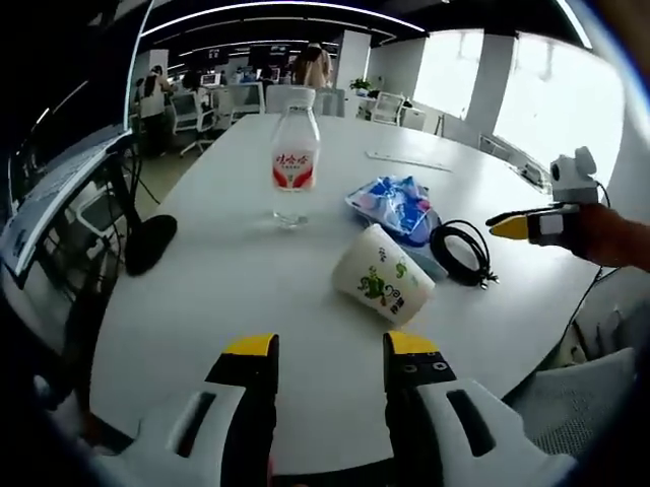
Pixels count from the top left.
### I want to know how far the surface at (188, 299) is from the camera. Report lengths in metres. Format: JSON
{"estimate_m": 0.180}

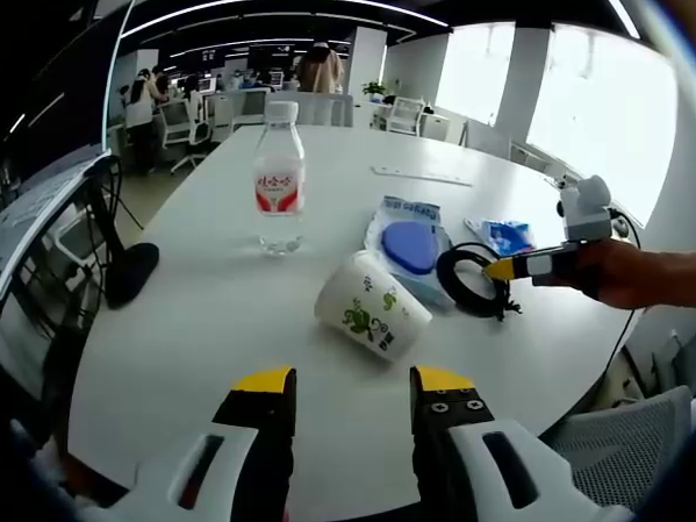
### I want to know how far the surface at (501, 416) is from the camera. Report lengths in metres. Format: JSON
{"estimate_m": 0.156}

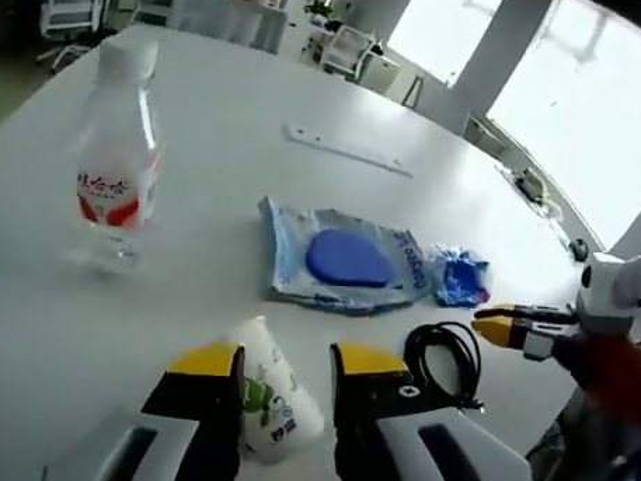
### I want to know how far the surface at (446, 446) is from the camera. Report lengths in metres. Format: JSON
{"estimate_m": 0.053}

